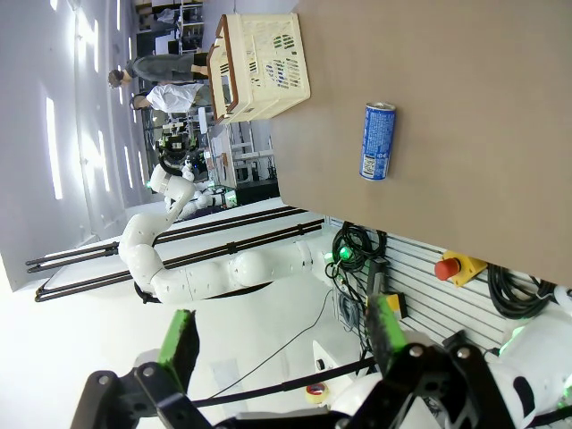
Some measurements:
Input: Someone directly behind the camera, looking where it looks, wants to face the blue can at pixel (380, 113). Should they turn left or right? Return JSON.
Output: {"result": "right"}
Input: To push the blue can at pixel (380, 113) off the farther of the photo's left and right edges, which side of it do I poke, left or right? Return JSON.
Output: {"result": "right"}
